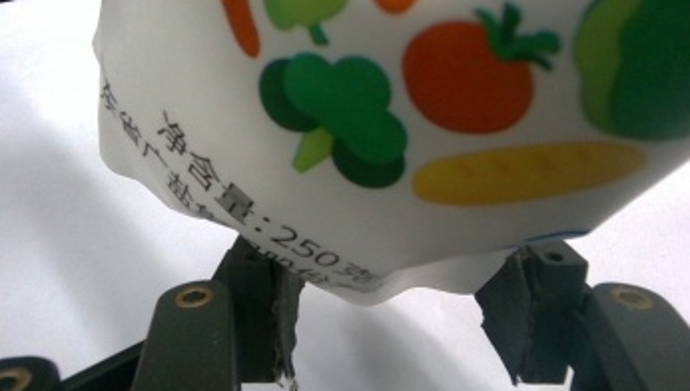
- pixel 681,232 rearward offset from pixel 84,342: 0.033 m.
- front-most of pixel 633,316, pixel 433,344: Pixel 633,316.
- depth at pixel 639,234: 0.159 m.
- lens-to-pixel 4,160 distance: 0.180 m.
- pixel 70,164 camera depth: 0.179 m.
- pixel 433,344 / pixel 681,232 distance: 0.108 m.
